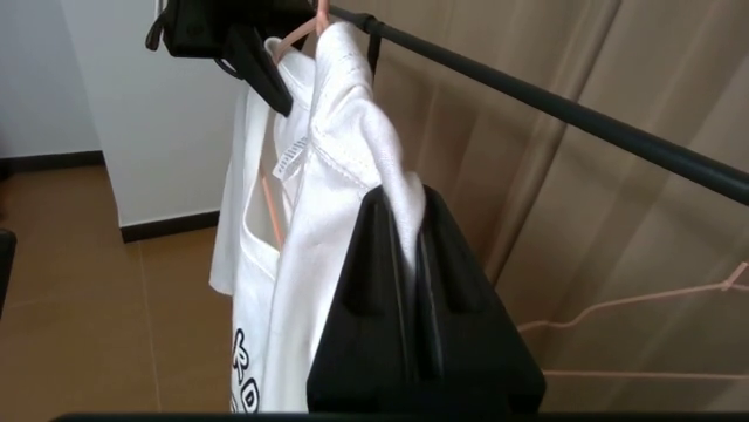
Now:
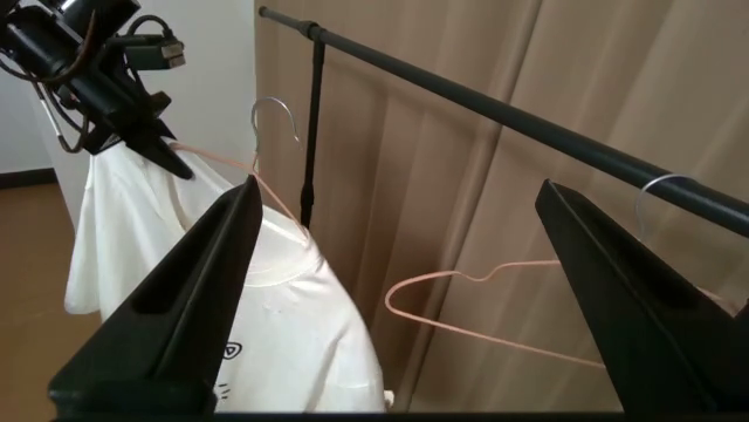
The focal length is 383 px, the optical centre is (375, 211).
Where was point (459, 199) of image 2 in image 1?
[508, 204]
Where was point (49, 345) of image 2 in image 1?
[92, 321]
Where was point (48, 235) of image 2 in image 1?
[93, 215]
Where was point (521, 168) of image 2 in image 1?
[580, 175]
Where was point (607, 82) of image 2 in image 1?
[689, 89]
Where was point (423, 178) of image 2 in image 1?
[469, 180]
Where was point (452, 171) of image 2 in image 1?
[502, 174]
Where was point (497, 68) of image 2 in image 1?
[560, 69]
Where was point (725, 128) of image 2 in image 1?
out of view
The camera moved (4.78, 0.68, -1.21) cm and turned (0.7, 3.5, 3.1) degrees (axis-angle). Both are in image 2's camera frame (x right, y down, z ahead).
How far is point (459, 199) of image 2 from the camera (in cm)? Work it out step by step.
In image 1: (508, 204)
Lens distortion: small
Without the rotation = (508, 204) rotated by (-0.7, -3.5, -3.1) degrees = (482, 202)
Shift in x = 482 − 459 = 23 px
Pixels from centre = 482 − 375 = 107 px
Depth = (focal length × move right − pixels from centre × move ahead) ÷ shift = (383 × 4.78 − 107 × (-1.21)) ÷ 23 = (1830.74 − (-129.47)) ÷ 23 = 1960.21 ÷ 23 = 85.2 cm
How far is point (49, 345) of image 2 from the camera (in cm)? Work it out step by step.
In image 1: (92, 321)
Lens distortion: too large to triangulate
Depth ≈ 128.9 cm
